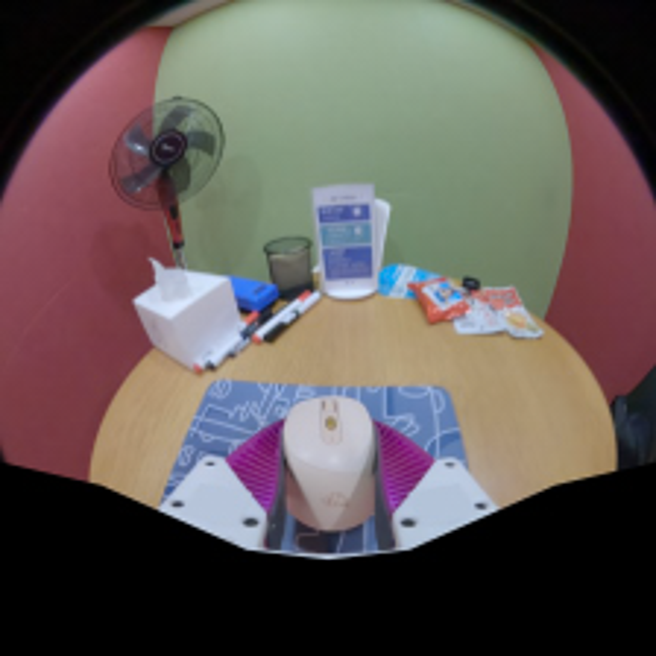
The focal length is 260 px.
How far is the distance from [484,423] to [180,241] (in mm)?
1103

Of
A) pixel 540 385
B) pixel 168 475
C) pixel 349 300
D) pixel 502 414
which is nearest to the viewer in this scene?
pixel 168 475

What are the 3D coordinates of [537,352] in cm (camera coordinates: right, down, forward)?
(34.6, 4.3, 31.5)

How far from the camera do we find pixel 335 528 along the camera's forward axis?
10.9cm

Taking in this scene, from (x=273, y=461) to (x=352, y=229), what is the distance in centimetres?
38.1

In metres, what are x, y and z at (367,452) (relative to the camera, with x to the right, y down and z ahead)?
(0.019, 0.060, 0.111)

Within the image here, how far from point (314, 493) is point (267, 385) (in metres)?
0.21

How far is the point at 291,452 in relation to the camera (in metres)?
0.11

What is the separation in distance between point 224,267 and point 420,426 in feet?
4.49

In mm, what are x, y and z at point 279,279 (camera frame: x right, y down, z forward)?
(-88, -86, 451)

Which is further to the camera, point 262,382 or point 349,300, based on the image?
point 349,300

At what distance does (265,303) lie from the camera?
1.392ft

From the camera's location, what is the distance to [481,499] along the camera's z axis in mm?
61

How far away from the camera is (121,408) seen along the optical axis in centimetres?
26.7

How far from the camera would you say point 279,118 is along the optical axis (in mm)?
842

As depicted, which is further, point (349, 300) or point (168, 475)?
point (349, 300)

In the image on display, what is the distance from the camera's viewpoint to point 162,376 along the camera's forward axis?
1.063 feet

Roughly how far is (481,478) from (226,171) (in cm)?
138.9

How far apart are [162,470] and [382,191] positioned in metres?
1.21

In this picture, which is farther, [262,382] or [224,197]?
[224,197]

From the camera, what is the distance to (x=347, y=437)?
0.382ft

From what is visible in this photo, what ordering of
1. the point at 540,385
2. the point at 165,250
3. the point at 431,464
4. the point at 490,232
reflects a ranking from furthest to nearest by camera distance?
the point at 165,250
the point at 490,232
the point at 540,385
the point at 431,464

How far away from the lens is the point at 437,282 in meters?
0.44
